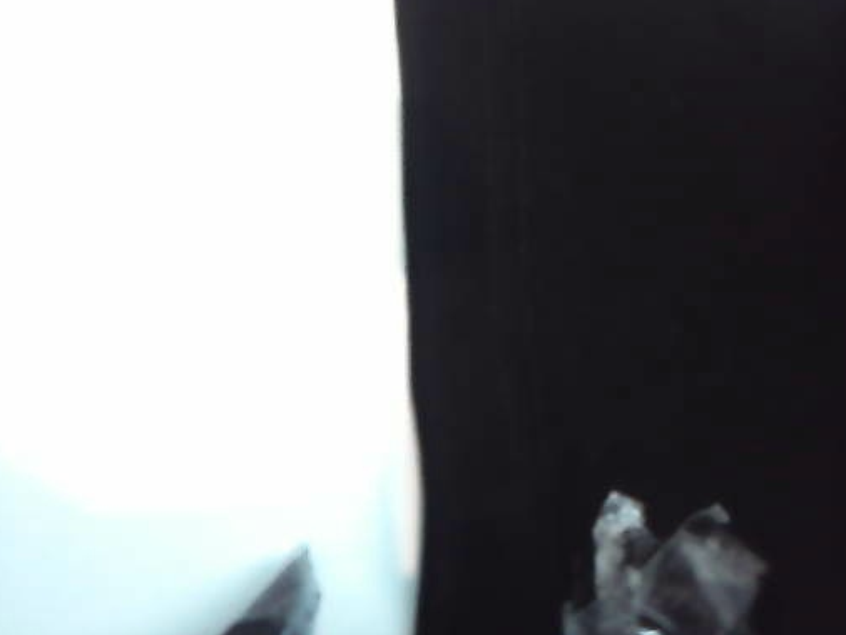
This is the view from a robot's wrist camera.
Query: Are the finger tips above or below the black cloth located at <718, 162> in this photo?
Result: below
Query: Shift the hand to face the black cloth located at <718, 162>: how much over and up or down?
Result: right 5.2 cm, up 2.4 cm
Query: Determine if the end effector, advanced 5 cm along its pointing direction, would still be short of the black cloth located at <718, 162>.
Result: yes
